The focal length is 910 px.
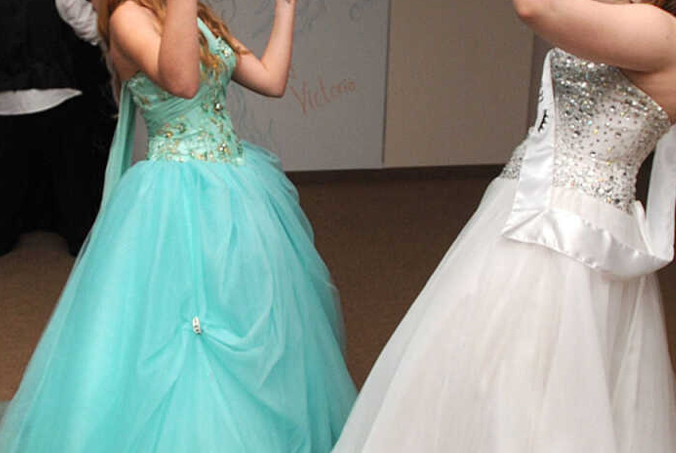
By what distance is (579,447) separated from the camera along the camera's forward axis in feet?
5.11

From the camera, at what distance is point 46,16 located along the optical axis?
377cm

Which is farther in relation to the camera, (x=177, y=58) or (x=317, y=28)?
(x=317, y=28)

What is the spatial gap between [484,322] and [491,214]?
20cm

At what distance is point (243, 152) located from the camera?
211 cm

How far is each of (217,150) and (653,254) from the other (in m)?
0.88

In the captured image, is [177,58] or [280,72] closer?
[177,58]

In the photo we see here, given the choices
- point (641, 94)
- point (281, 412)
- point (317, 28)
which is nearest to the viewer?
point (641, 94)

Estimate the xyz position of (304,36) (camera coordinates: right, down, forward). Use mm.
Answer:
(-222, -1176, 5718)

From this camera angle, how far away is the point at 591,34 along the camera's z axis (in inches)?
55.1

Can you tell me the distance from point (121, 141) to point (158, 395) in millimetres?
624

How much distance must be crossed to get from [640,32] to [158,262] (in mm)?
965

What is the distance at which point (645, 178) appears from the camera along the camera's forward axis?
21.5 feet

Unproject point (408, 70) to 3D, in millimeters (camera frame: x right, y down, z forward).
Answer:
(426, -1000, 6055)

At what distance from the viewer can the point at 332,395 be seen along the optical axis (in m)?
2.04

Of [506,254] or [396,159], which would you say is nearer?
[506,254]

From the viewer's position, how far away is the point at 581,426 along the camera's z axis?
5.12 ft

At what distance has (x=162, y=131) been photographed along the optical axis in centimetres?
197

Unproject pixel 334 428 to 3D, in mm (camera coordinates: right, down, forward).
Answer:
(-13, 443, 2022)

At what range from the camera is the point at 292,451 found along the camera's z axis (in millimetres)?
1907

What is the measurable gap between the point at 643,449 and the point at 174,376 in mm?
855

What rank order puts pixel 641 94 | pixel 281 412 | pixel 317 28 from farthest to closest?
pixel 317 28 → pixel 281 412 → pixel 641 94

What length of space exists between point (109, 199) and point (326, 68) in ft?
13.0
